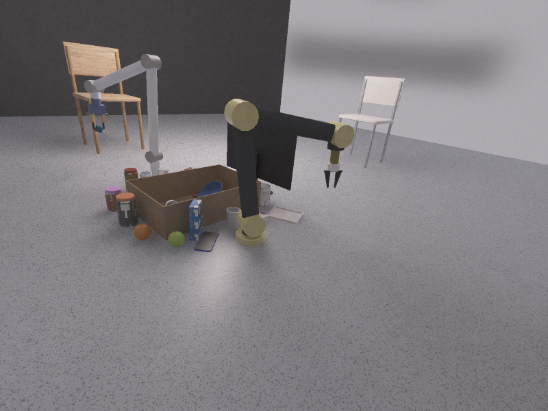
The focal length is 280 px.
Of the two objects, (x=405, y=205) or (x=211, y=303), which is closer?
(x=211, y=303)

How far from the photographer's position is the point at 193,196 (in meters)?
1.724

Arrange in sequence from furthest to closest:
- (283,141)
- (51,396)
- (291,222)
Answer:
(283,141), (291,222), (51,396)

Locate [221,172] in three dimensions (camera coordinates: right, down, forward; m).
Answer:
(-0.353, -0.224, 1.851)

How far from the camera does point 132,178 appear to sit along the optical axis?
1700 mm

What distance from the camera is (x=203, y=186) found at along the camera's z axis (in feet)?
5.933

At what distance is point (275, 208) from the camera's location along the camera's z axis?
1687mm

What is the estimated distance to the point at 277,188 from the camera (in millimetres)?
2011

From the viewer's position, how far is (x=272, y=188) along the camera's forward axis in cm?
201.6

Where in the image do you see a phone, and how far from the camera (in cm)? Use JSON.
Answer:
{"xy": [206, 242], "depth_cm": 127.2}

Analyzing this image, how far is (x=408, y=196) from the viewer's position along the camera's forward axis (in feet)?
6.917

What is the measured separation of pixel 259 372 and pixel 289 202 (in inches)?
46.08

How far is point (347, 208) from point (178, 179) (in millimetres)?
1080

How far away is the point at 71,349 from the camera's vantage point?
29.43 inches

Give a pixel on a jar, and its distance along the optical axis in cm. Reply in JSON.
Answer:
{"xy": [264, 194], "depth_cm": 166.9}

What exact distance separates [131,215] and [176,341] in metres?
0.747

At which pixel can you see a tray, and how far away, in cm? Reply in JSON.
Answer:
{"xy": [285, 214], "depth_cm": 162.3}

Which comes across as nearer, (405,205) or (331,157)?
(331,157)

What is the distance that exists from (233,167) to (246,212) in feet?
2.732

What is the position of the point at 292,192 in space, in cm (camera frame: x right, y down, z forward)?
(13.0, -9.0, 196.3)
